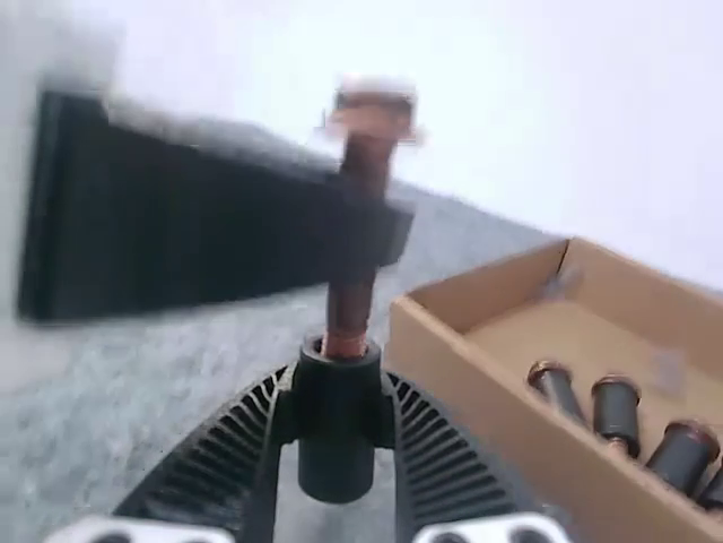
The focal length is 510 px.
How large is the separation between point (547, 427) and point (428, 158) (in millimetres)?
357

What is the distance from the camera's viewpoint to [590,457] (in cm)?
17.7

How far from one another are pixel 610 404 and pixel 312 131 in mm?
458

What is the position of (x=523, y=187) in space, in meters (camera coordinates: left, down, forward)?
(-0.133, -0.075, 0.450)

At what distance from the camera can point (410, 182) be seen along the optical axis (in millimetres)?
523

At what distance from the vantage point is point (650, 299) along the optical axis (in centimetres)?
28.8

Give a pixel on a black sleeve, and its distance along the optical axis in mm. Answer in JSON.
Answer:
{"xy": [336, 430], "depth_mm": 118}

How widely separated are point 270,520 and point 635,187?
39.0 cm

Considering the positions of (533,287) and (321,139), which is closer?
(533,287)

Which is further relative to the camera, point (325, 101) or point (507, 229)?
point (325, 101)

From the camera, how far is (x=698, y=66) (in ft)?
1.137

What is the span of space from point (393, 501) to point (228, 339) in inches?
4.90

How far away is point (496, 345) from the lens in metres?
0.287

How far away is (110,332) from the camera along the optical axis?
10.41 inches

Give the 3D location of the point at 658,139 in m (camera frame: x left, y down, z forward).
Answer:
(-0.210, -0.097, 0.376)

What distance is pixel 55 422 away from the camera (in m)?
0.208

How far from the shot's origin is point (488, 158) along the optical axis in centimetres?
46.3

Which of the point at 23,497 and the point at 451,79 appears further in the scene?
the point at 451,79
